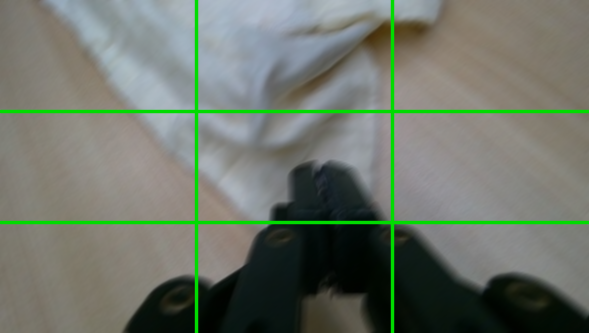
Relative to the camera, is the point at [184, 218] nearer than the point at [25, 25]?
yes

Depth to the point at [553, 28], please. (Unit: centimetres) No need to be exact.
13

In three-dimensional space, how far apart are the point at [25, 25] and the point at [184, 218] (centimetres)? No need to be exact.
15

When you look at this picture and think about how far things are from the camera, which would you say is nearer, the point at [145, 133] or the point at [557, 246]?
point at [557, 246]

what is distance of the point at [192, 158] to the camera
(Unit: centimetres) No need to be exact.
13

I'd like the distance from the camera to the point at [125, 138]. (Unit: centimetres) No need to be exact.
13

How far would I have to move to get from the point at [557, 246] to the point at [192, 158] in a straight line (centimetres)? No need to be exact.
14

